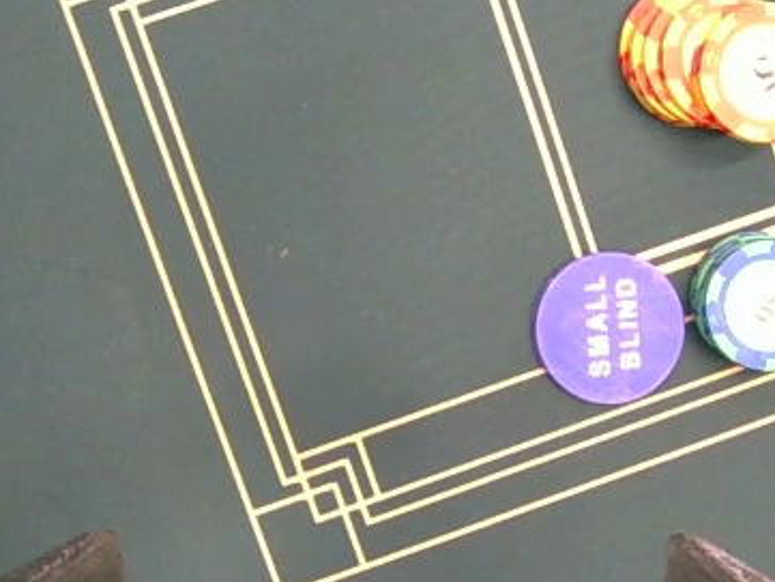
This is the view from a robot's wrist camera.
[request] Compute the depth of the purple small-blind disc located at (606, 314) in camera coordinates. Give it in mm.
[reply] That's 287 mm.
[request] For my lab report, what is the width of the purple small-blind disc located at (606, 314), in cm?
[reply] About 4.8 cm, judging by the image.
